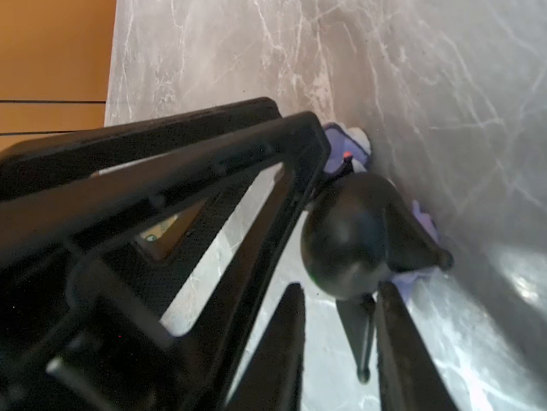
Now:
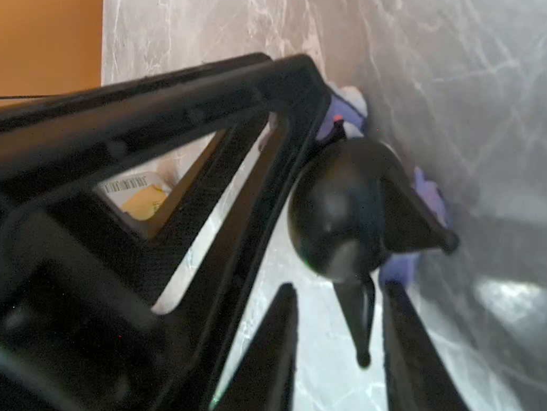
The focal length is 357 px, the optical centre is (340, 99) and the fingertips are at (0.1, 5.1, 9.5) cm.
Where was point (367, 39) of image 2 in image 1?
[373, 84]
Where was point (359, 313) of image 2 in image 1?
[359, 330]
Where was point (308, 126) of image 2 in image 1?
[310, 175]
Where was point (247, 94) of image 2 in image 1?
[262, 149]
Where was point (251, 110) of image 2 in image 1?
[264, 162]
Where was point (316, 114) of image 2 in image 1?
[317, 166]
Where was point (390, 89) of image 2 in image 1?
[392, 130]
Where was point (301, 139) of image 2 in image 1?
[304, 186]
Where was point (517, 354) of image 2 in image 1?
[495, 373]
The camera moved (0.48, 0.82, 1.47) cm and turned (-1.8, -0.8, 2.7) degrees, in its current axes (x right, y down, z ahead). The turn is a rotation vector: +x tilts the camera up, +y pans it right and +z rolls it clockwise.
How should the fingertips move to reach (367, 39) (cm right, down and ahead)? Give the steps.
Match in image 1: (373, 84)
Lens distortion: small, but non-square pixels can throw off triangulation
Estimated depth ~ 11.6 cm
Right of the camera ~ 0.9 cm
Down from the camera ~ -1.8 cm
From the fingertips = (right, down, depth) - fingertips = (0.9, -1.8, 11.6) - (0.1, 5.1, 9.5) = (0.8, -6.9, 2.1) cm
Is that point where the fingertips would close? no
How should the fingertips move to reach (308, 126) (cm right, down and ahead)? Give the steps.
Match in image 1: (310, 175)
Lens distortion: small, but non-square pixels can throw off triangulation
Estimated depth ~ 9.1 cm
Right of the camera = (x - centre x) * depth / focal length = (308 - 340) * 9.1 / 357 = -0.8 cm
Down from the camera = (y - centre y) * depth / focal length = (126 - 99) * 9.1 / 357 = 0.7 cm
From the fingertips = (right, down, depth) - fingertips = (-0.8, 0.7, 9.1) - (0.1, 5.1, 9.5) = (-0.9, -4.4, -0.4) cm
Is that point where the fingertips would close? no
